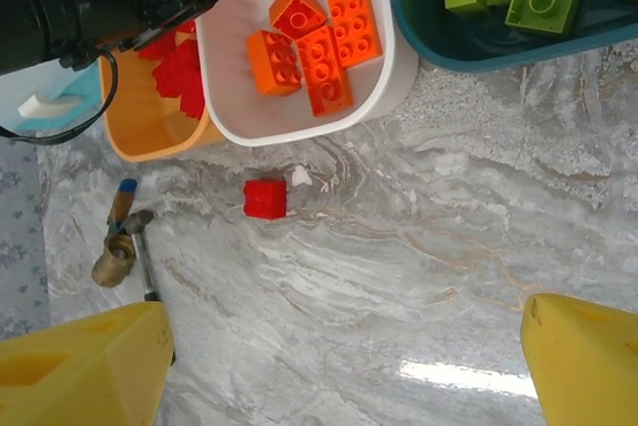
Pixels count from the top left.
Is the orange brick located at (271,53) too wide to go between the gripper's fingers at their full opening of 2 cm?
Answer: yes
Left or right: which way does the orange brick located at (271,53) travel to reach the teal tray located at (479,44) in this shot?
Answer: right
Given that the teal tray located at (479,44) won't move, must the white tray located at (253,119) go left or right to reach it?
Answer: right
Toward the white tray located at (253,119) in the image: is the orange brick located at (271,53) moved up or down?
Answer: down
